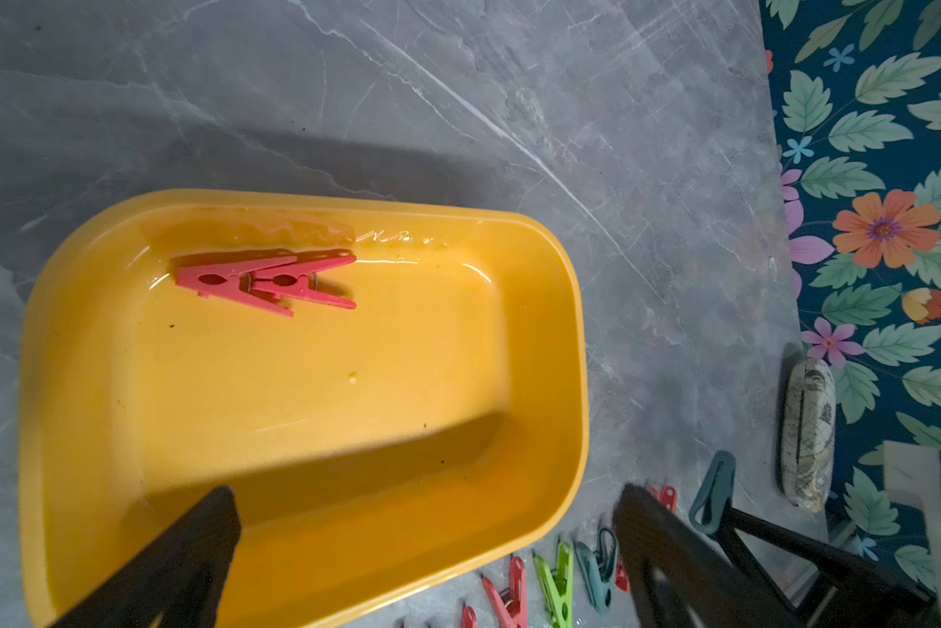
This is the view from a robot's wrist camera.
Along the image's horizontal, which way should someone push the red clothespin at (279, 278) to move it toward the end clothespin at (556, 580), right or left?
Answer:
right
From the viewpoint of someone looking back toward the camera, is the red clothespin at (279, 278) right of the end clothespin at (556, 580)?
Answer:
yes
